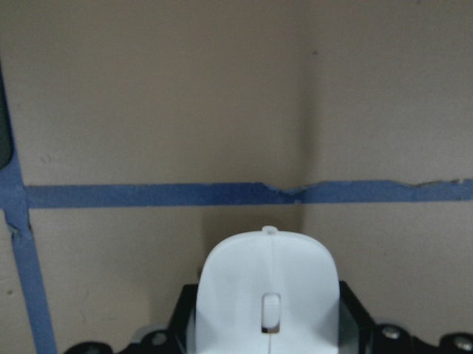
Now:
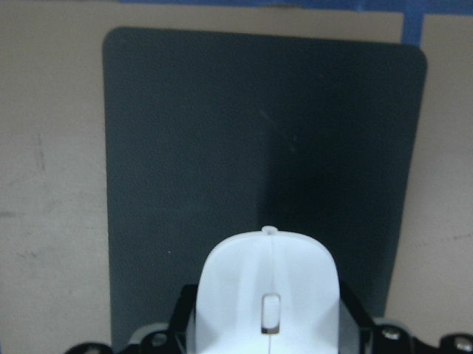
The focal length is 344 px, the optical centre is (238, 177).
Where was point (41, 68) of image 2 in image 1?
out of view
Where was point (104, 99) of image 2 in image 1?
out of view
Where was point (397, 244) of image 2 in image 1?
out of view
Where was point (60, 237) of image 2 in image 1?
out of view
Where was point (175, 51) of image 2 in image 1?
out of view
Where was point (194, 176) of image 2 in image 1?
out of view
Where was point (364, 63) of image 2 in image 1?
out of view
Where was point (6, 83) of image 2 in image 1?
out of view
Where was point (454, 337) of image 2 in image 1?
on the gripper
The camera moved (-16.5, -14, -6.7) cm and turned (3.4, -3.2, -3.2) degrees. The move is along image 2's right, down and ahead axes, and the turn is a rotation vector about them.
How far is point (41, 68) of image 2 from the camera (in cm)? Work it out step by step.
Match in image 1: out of view, so can't triangulate
Depth by eye ≈ 17.0 cm
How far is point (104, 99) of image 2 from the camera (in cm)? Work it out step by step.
Match in image 1: out of view, so can't triangulate
Depth by eye ≈ 17.2 cm
